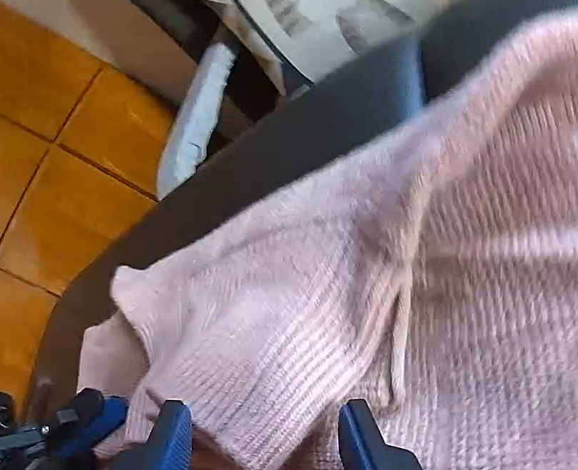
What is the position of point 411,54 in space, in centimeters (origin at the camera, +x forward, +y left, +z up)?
(27.7, -8.5, 12.6)

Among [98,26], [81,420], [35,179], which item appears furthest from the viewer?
[98,26]

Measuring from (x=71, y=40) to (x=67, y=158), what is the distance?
1.495 ft

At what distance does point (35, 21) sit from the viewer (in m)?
1.117

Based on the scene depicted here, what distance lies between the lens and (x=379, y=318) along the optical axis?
0.480 feet

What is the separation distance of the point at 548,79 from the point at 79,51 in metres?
1.421

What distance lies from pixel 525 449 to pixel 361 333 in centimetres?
6.8

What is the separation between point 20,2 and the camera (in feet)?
3.459

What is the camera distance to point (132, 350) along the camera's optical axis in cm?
33.5

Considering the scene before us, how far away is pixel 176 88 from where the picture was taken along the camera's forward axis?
4.403 ft

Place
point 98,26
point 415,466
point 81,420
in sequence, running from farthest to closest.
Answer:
point 98,26, point 81,420, point 415,466

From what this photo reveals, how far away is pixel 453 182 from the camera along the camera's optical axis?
0.485 feet

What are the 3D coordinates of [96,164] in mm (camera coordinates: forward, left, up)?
(1127, 525, 207)

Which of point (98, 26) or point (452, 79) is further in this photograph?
point (98, 26)

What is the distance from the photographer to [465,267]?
14.0 cm

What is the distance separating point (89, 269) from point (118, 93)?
78.2cm

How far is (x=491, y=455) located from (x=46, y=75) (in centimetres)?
136.7

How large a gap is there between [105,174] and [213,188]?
0.853 meters

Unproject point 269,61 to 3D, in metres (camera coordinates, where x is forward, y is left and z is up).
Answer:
(0.741, 0.031, 0.312)

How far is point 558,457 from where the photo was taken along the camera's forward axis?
0.280 ft

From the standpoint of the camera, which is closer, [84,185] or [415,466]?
[415,466]

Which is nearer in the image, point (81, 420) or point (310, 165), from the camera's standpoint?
point (81, 420)

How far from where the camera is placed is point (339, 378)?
140 mm
